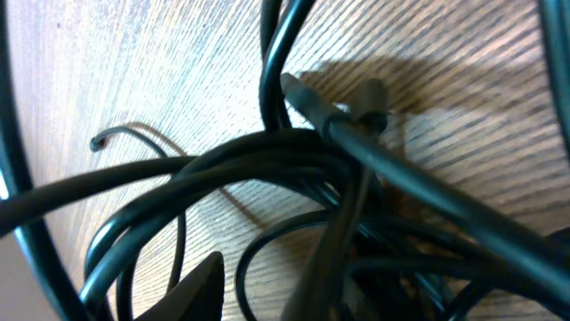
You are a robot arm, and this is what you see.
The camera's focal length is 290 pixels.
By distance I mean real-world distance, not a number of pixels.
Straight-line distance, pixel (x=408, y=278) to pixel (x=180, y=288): six centimetres.
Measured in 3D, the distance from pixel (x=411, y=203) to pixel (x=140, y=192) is eighteen centimetres.
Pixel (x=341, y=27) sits eight centimetres from the camera.
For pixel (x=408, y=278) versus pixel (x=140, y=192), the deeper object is pixel (x=140, y=192).
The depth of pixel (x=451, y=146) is seven centimetres.
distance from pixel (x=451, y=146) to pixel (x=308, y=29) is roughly five centimetres
